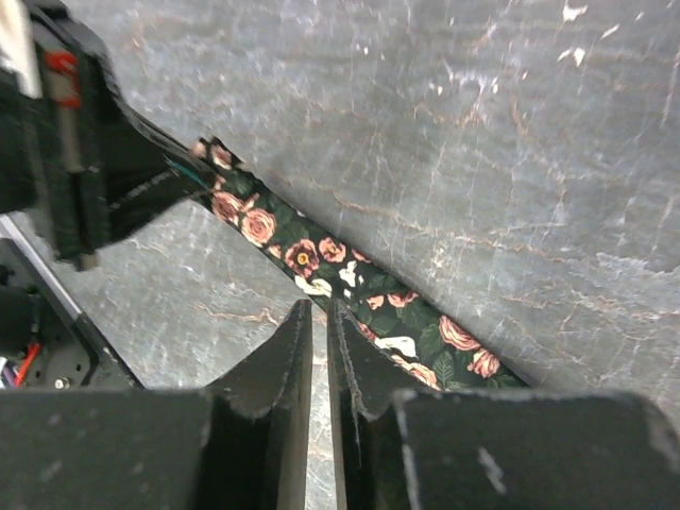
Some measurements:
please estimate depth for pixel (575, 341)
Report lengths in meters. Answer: The depth is 0.224 meters.
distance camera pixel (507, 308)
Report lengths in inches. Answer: Maybe 9.4 inches.
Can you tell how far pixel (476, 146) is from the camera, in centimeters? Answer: The camera is 25.8 centimeters from pixel (476, 146).
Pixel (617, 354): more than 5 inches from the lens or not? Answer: yep
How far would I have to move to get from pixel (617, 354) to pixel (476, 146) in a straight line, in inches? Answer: 5.0 inches
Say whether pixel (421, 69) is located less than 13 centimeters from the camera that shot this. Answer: nope
